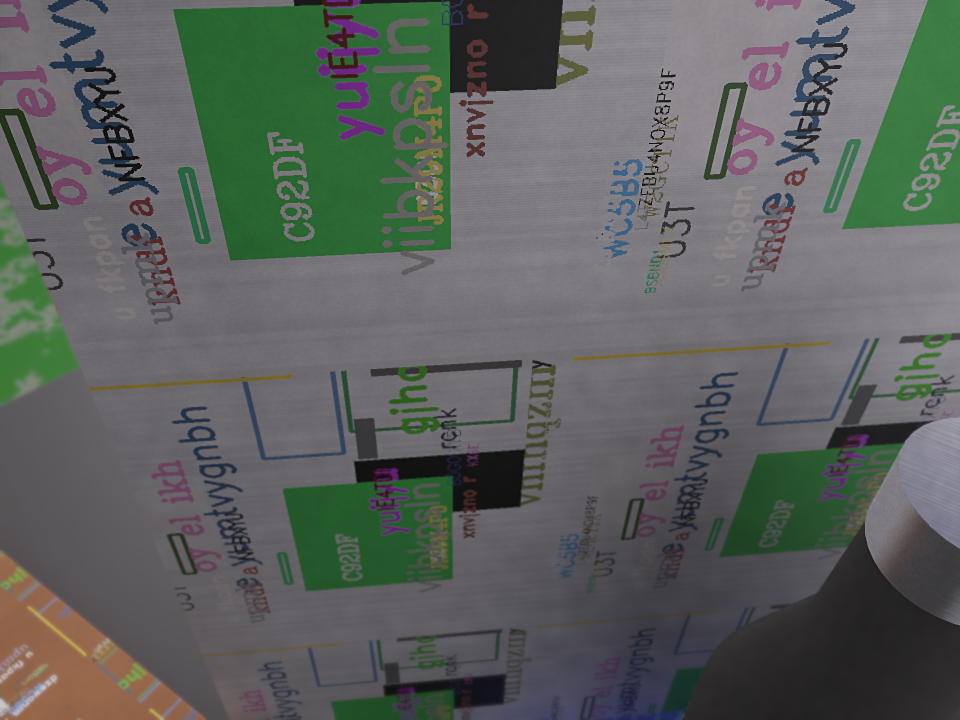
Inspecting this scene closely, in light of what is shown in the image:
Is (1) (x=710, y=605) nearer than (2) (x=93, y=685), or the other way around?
(1) (x=710, y=605)

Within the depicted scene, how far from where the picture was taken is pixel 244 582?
0.840 ft

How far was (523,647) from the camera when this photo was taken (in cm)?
30.1

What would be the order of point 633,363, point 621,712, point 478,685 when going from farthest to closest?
point 621,712 > point 478,685 > point 633,363

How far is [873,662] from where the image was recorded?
16.2 cm

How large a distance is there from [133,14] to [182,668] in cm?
29.4

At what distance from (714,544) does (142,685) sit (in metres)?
0.204

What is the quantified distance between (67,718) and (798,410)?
0.854 feet

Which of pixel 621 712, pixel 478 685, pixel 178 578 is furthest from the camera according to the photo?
pixel 621 712

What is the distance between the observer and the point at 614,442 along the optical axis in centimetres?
22.8

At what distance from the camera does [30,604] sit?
1.117 ft

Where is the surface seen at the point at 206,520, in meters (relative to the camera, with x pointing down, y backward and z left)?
(0.041, -0.233, 0.070)

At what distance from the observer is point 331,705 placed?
31.7cm

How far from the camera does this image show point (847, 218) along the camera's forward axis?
0.184 m

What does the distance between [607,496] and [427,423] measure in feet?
0.194

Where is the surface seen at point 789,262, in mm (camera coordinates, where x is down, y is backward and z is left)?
(-20, -191, -65)

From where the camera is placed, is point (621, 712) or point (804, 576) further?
point (621, 712)

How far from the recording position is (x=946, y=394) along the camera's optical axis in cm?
22.8

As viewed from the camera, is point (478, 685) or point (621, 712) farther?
point (621, 712)

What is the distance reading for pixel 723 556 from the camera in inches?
10.74

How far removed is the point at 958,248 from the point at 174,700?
0.919ft

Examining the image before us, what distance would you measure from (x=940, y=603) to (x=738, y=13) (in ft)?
0.330

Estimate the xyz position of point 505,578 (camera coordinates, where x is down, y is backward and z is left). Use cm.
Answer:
(6.5, -26.9, -0.8)
